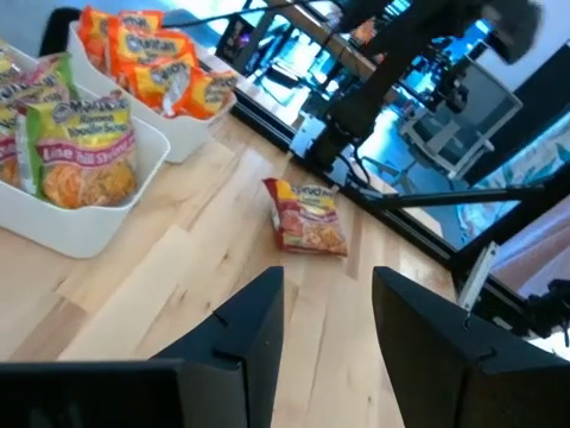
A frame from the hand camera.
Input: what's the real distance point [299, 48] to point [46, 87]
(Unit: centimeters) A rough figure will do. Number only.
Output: 313
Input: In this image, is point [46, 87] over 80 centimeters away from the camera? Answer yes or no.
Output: no
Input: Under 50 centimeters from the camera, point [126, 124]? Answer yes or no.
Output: yes
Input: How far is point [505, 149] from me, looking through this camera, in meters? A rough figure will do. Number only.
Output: 3.70
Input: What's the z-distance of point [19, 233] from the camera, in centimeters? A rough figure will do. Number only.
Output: 34
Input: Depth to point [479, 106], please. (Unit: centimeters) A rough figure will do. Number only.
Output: 265
